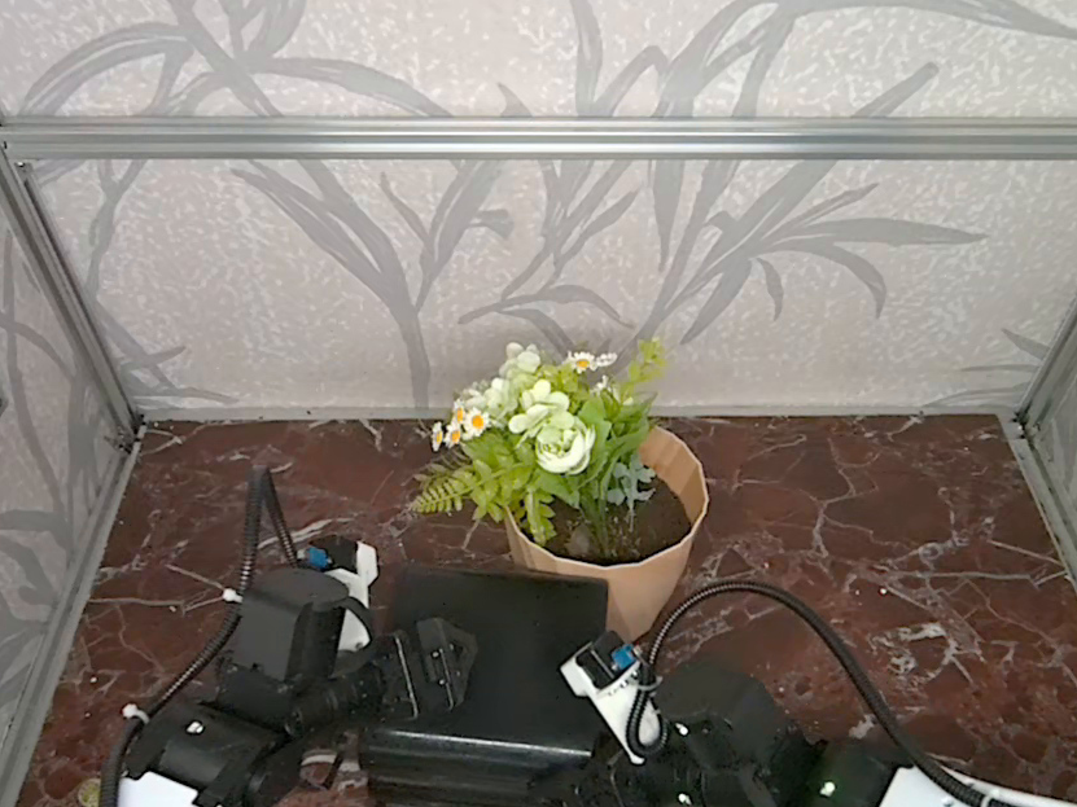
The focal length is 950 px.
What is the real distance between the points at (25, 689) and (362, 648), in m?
0.588
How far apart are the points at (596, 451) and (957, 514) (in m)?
0.560
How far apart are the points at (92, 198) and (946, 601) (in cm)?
102.9
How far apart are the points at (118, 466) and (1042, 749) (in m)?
1.122
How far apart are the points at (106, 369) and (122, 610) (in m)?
0.326
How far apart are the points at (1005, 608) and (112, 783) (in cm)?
91.5
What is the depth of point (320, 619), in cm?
61.0
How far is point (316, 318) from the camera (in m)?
1.164
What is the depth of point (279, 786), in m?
0.582
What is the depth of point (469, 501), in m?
0.799
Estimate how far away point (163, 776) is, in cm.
53.6
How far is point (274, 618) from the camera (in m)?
0.598
